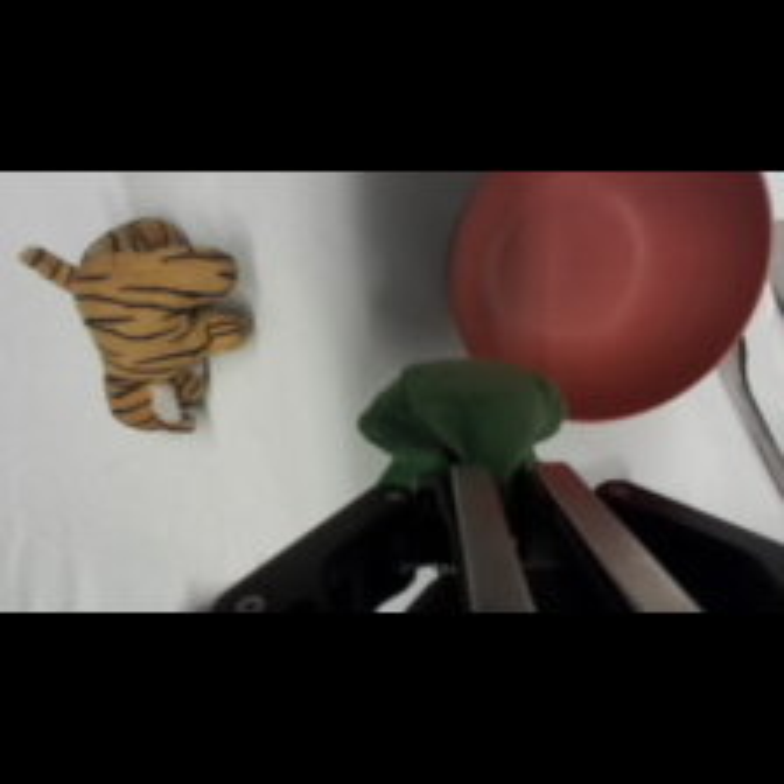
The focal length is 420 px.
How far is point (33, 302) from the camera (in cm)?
29.8
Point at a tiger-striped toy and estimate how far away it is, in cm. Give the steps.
Position in the image: (141, 292)
Opposite edges: (99, 347), (234, 266)
Size in pixels = √((234 − 99)² + (347 − 266)²) = 157 px
True size ≈ 9.0 cm
Distance = focal length × true size / size in pixels = 420 × 9.0 / 157 = 24.1 cm
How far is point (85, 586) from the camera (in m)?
0.364
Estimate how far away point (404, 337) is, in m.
0.306
